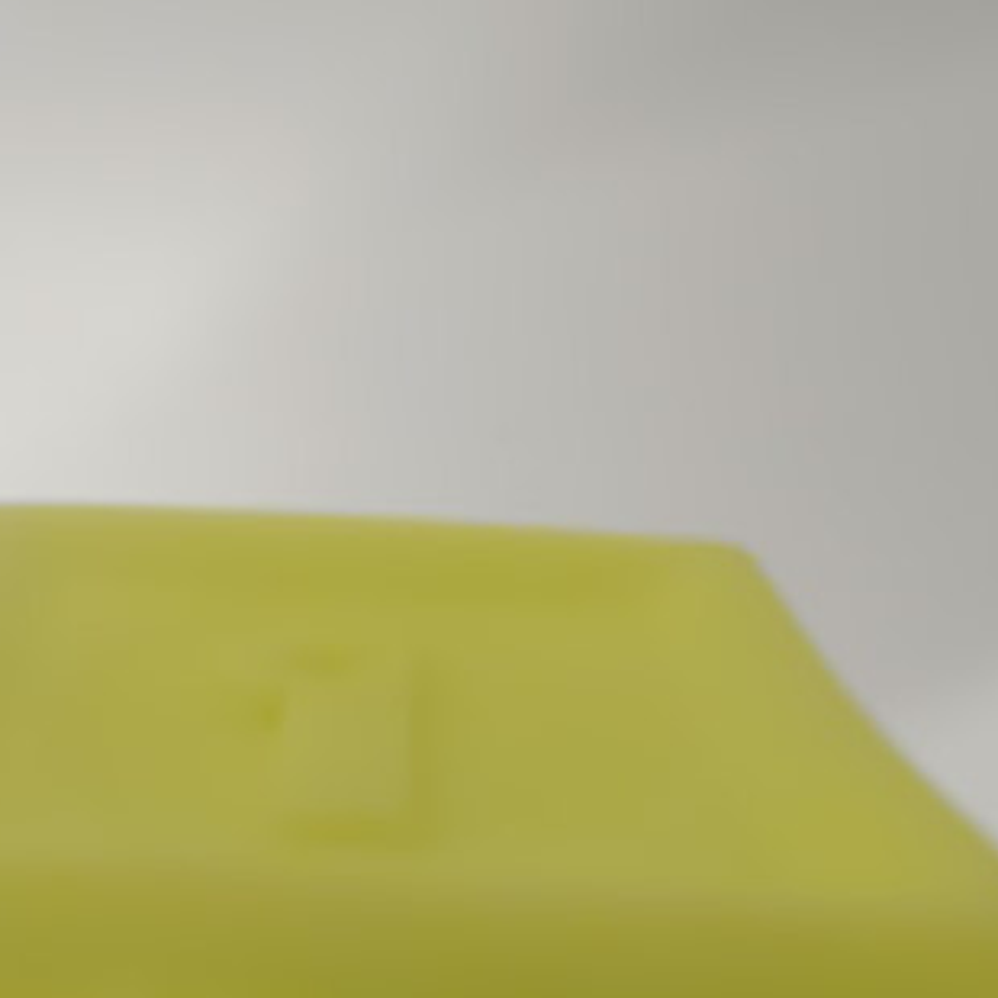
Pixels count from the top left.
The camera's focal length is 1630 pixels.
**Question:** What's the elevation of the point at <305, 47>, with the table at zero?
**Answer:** 0.0 centimeters

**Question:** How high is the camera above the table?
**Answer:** 28.1 centimeters

